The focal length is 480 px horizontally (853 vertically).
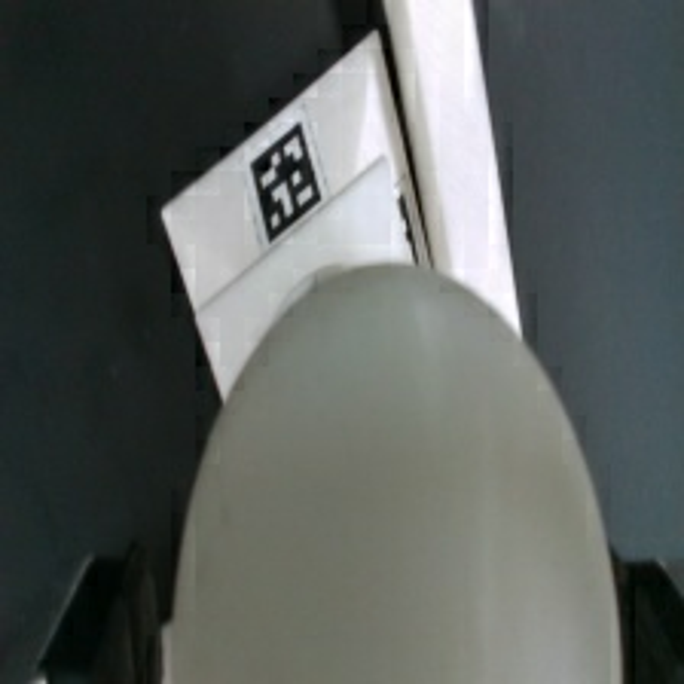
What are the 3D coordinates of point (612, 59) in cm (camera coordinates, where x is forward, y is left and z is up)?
(19.7, -10.8, 6.3)

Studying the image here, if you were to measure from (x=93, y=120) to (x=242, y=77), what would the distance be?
54 millimetres

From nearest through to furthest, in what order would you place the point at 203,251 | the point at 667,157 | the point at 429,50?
1. the point at 429,50
2. the point at 203,251
3. the point at 667,157

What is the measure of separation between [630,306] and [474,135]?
10.0cm

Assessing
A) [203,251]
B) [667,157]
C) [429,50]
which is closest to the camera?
[429,50]

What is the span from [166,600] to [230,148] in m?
0.11

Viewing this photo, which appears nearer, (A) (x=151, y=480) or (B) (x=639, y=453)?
(A) (x=151, y=480)

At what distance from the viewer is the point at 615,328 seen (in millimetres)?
215

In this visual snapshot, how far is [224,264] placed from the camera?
0.18 m

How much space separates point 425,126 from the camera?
16.4 centimetres

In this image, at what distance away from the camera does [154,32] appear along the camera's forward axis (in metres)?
0.17

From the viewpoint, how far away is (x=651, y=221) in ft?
0.69

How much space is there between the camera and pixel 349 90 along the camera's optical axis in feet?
0.58

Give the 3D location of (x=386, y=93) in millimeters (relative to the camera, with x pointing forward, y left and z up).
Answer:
(181, -15, 51)

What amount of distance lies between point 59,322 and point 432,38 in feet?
0.49

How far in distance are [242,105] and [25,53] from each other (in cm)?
7.5

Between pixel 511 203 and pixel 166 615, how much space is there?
177 millimetres

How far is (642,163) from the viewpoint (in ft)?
0.67

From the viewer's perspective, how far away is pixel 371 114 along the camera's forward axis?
17.9 centimetres

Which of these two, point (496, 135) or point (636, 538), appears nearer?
point (496, 135)

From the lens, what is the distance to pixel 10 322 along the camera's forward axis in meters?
0.18

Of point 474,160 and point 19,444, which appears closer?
point 474,160

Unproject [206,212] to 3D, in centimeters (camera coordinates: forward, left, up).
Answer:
(17.9, 5.2, 2.6)
